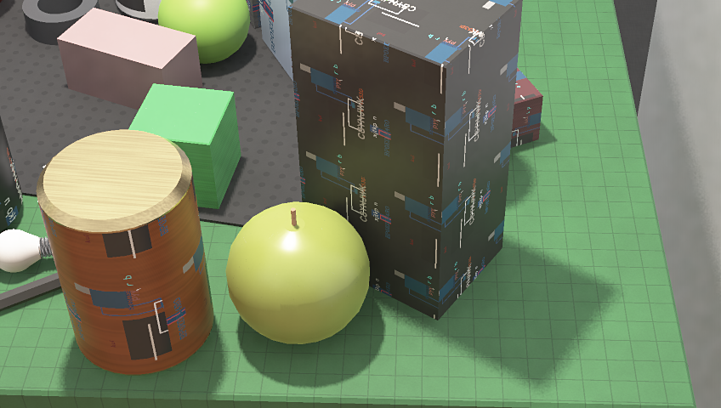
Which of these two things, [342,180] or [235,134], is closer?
[342,180]

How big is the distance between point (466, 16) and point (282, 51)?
0.265 metres

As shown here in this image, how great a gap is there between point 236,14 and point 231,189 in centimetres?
13.5

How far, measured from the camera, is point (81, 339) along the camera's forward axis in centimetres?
60.7

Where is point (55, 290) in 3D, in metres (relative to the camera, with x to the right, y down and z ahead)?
(-0.170, 0.048, 0.658)

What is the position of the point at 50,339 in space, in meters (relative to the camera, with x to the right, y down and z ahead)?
(-0.166, 0.073, 0.633)

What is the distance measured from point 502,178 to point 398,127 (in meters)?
0.091

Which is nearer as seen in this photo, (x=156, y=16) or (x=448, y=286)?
(x=448, y=286)

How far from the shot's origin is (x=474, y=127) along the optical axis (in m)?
0.576

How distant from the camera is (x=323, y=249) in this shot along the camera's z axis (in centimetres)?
58.7

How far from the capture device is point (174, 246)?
56.5 cm

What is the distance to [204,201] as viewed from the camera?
70.1 centimetres

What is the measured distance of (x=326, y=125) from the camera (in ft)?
1.961

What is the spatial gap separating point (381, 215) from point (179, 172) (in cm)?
11.1

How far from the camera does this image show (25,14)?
0.833m

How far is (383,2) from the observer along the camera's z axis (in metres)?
0.564

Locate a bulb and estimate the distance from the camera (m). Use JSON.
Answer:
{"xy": [21, 250], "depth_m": 0.657}

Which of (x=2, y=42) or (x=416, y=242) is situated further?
(x=2, y=42)
